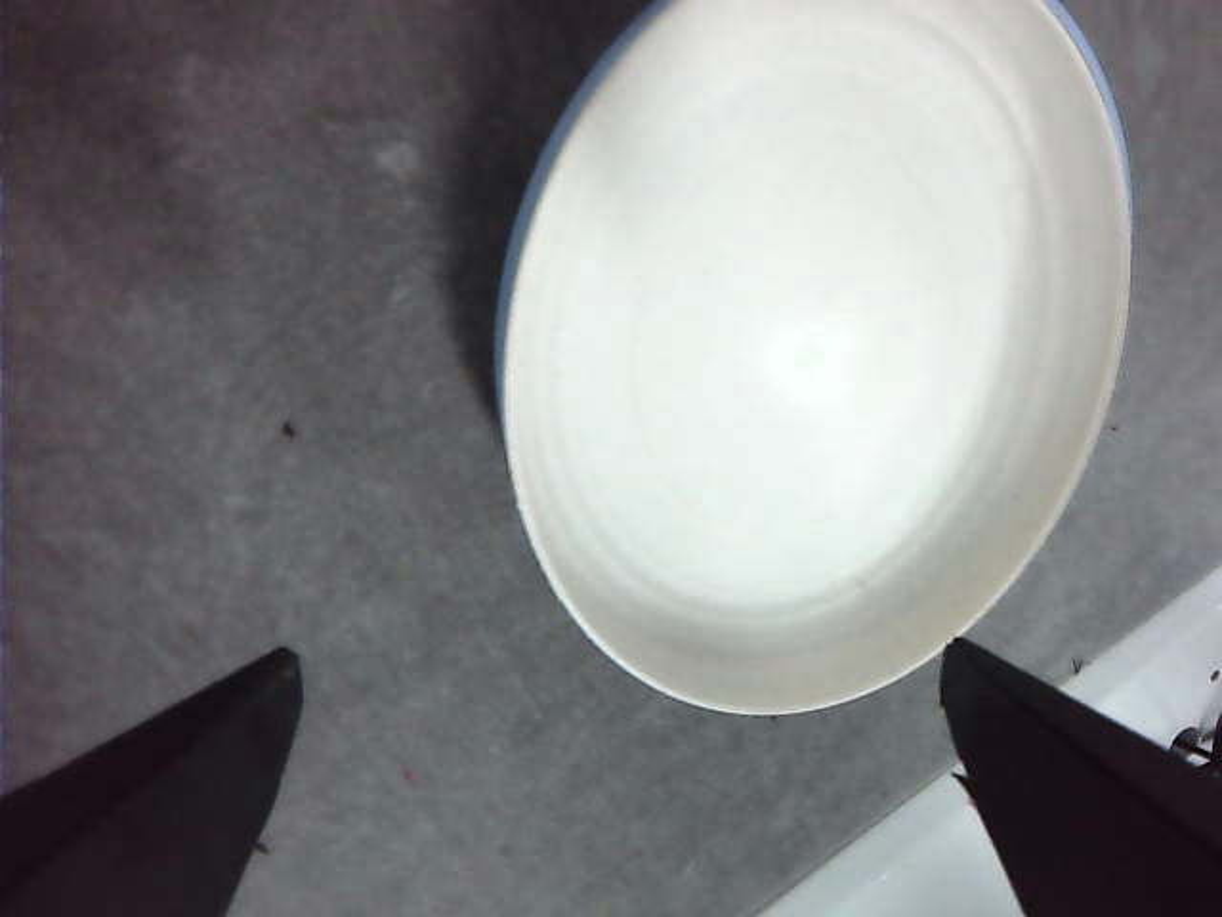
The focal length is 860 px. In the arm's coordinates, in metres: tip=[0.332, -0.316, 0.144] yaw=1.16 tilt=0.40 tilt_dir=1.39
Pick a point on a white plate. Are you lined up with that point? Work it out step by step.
White plate: at (816, 276)
Spot straight below the gripper: (456, 460)
Gap right in the picture ≈ 0.102 m
Gap up in the picture ≈ 0.046 m
Picture right, in the arm's axes = (cos(yaw), sin(yaw)) = (cos(1.16), sin(1.16)) = (0.399, 0.917)
Picture up, in the arm's axes = (-sin(yaw), cos(yaw)) = (-0.917, 0.399)
Move = gap right × picture right + gap up × picture up = 0.102 × (0.399, 0.917) + 0.046 × (-0.917, 0.399) = (-0.001, 0.112) m
Goal = tip + move = (0.332, -0.316) + (-0.001, 0.112) = (0.331, -0.204) m
Length of the move = √((-0.001)² + 0.112²) = 0.112 m
Lined up (within 0.02 m)? 0.112 ≥ 0.02, so no
